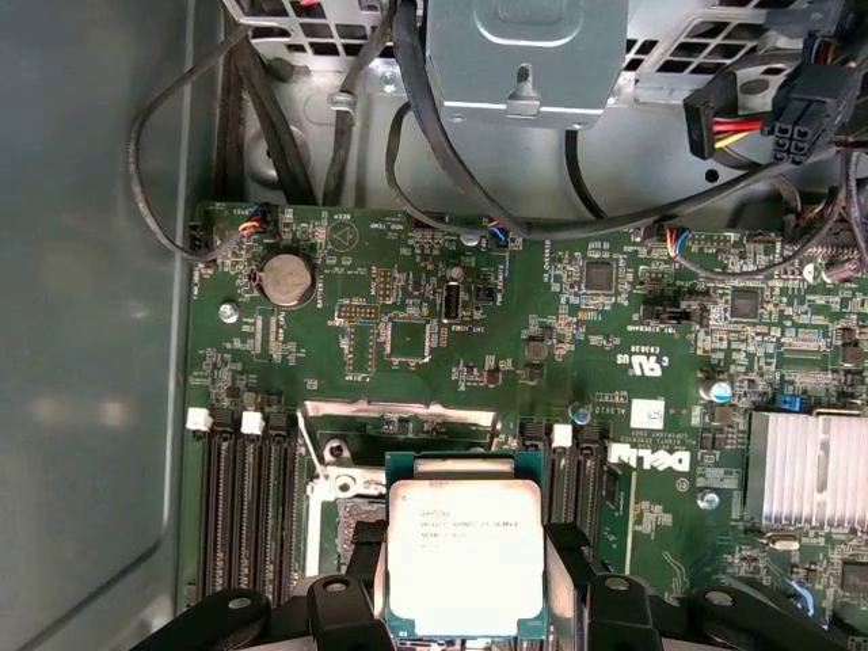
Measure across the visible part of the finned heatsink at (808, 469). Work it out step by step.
Real span ≈ 4.1 cm
Edges: (807, 523), (810, 416)
Span in pixels = √((810 − 807)² + (523 − 416)²) = 107 px
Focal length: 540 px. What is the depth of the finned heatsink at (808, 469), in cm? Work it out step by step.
Distance = focal length × real span / span in pixels = 540 × 4.1 / 107 = 20.7 cm
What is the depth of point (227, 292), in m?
0.214
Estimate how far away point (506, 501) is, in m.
0.146
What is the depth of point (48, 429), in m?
0.144
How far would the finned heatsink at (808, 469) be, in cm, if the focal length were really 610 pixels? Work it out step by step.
Distance = focal length × real span / span in pixels = 610 × 4.1 / 107 = 23.4 cm
